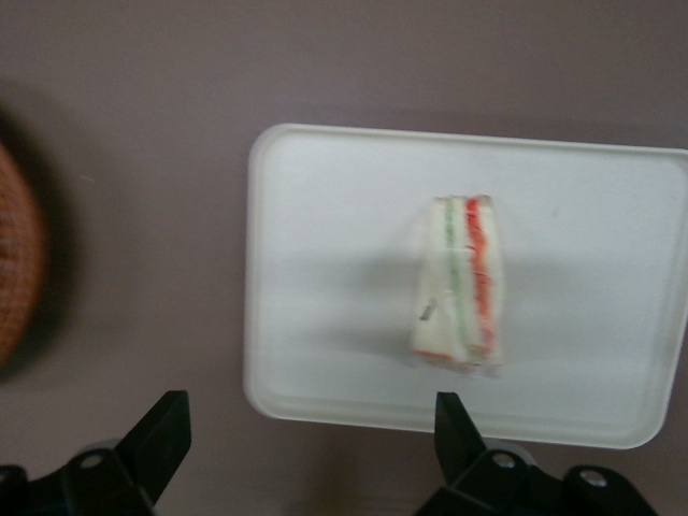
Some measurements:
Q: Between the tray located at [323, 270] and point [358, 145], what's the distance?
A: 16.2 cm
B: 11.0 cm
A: B
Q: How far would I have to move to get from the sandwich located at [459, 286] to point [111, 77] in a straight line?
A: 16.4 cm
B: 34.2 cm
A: B
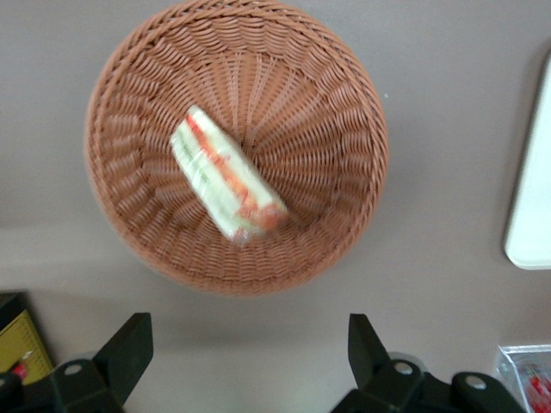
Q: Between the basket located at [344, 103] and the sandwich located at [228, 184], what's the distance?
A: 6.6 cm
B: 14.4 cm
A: B
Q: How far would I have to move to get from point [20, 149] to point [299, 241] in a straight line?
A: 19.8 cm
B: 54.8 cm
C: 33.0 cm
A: C
